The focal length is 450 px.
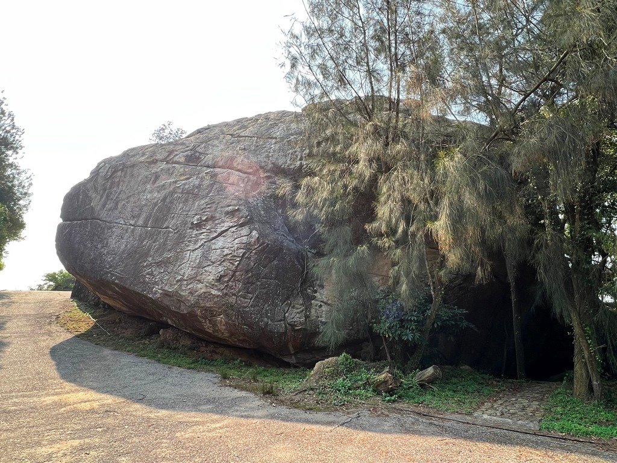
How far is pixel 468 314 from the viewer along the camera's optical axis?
999 cm

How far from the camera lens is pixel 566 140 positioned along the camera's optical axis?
5395mm

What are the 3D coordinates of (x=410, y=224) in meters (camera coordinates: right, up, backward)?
(1.70, 0.12, -7.43)

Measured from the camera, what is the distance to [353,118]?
8781mm

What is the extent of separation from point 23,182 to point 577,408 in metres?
20.6

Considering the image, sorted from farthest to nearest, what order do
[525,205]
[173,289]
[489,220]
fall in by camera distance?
[173,289] > [525,205] > [489,220]

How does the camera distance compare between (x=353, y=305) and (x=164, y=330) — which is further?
(x=164, y=330)

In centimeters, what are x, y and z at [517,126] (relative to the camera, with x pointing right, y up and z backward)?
(306, 153, -652)

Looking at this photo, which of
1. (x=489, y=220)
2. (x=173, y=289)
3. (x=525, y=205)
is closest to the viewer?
(x=489, y=220)

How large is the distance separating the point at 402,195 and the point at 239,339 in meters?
4.44

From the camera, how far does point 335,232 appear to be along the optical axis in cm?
828

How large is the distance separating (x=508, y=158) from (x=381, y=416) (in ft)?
13.0

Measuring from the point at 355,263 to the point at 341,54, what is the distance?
4.11 meters

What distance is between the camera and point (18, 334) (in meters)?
10.2

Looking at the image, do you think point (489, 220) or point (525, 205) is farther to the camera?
point (525, 205)

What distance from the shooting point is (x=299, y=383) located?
7477 mm

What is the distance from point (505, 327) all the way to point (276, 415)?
779cm

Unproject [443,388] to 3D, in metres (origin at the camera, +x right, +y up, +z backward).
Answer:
(2.30, -2.67, -7.59)

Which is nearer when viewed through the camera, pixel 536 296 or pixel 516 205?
pixel 516 205

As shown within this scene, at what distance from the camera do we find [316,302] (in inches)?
360

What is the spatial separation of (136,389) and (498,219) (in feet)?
19.9

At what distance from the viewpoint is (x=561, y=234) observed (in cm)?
697

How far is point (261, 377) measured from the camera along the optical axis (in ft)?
27.5
